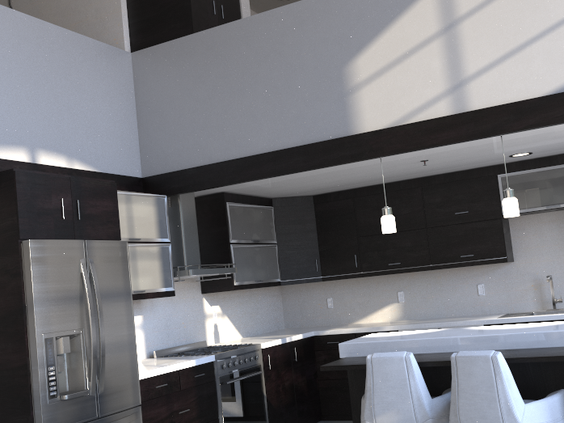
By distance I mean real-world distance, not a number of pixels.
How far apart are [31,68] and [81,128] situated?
1.93ft

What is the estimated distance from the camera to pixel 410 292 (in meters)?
7.36

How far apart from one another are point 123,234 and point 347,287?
313cm

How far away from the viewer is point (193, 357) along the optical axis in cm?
546

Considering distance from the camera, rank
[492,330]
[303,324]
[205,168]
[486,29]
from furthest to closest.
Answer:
[303,324] → [205,168] → [486,29] → [492,330]

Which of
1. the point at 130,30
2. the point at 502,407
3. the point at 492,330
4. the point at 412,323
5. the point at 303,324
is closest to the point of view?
the point at 502,407

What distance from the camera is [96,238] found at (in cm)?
463

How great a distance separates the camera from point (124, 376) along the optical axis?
4.57m

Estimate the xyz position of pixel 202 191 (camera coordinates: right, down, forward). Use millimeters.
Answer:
(-719, -182, 6470)

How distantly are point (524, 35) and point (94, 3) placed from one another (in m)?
3.75

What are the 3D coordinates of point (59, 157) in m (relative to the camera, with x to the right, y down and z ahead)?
(-1.64, -0.40, 5.29)

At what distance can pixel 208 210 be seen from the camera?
668cm

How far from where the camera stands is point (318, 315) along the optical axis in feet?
25.7

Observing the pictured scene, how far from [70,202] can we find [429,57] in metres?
2.60

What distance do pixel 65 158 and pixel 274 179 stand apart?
179 centimetres

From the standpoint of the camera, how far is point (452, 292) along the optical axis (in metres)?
7.16

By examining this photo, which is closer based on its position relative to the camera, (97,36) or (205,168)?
(205,168)

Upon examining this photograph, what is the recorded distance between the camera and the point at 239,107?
5.69 meters

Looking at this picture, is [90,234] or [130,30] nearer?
[90,234]

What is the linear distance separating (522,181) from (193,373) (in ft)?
11.4

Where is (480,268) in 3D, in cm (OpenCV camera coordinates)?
(195, 56, 704)

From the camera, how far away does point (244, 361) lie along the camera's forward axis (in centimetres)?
591
